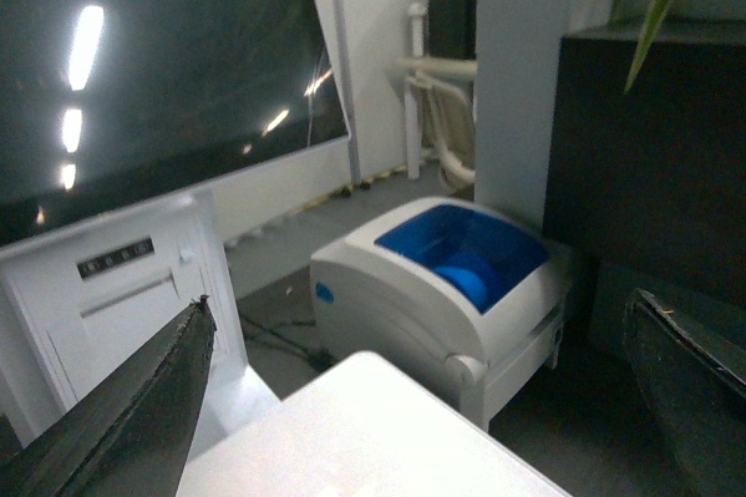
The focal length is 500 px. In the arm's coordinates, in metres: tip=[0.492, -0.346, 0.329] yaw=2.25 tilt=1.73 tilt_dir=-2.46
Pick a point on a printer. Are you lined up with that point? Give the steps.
Printer: at (446, 287)
Where the gripper would land if it went straight down: below the picture
Error right in the picture ≈ 0.048 m
Error up in the picture ≈ 0.303 m
Picture right, in the arm's axes = (cos(yaw), sin(yaw)) = (cos(2.25), sin(2.25)) = (-0.628, 0.778)
Picture up, in the arm's axes = (-sin(yaw), cos(yaw)) = (-0.778, -0.628)
Move = error right * picture right + error up * picture up = 0.048 * (-0.628, 0.778) + 0.303 * (-0.778, -0.628) = (-0.266, -0.153) m
Goal = tip + move = (0.492, -0.346) + (-0.266, -0.153) = (0.226, -0.499) m
Distance to move = sqrt((-0.266)^2 + (-0.153)^2) = 0.307 m
Lined up (within 0.02 m)? 0.307 >= 0.02, so no
